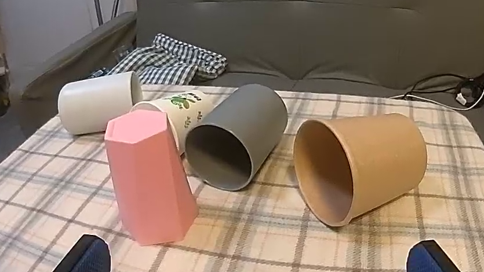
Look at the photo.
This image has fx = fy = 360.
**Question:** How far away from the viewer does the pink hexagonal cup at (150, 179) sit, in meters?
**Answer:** Roughly 0.250 m.

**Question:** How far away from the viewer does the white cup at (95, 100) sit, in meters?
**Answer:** Roughly 0.402 m.

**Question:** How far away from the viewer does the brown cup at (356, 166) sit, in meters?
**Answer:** Roughly 0.244 m.

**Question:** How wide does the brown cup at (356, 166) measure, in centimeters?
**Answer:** Roughly 7.8 cm.

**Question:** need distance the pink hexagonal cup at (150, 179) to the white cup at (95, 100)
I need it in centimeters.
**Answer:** Roughly 20.9 cm.

